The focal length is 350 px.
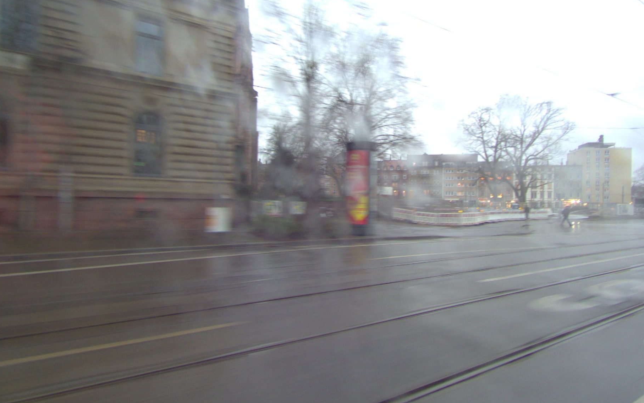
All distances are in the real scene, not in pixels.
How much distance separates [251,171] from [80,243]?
11.8 m

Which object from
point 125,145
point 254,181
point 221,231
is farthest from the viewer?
point 254,181

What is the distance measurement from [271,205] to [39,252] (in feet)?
45.6

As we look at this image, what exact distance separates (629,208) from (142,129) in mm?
67066

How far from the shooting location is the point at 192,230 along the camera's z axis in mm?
17155

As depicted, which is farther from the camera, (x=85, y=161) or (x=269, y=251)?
(x=85, y=161)

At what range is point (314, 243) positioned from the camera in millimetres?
14235

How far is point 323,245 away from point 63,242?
9.47 metres

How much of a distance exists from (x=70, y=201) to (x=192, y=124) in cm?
633

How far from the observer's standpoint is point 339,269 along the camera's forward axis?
16586 mm

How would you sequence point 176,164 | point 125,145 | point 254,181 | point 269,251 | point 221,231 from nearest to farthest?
1. point 221,231
2. point 269,251
3. point 125,145
4. point 176,164
5. point 254,181

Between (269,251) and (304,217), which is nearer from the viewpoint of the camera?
(269,251)

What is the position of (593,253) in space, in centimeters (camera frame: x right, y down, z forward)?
(871, 159, 1118)

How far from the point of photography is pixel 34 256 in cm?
953

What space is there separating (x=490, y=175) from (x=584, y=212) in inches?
738

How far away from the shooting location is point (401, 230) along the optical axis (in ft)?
106

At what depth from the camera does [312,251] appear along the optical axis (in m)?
14.9

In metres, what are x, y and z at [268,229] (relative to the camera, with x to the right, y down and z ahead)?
(-2.17, 1.10, 14.14)

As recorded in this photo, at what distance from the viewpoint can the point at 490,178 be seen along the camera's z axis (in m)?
62.4

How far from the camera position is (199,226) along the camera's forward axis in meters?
17.8

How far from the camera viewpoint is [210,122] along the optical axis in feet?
59.8

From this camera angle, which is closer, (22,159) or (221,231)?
(221,231)

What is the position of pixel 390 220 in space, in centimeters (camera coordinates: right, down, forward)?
(625, 166, 3190)
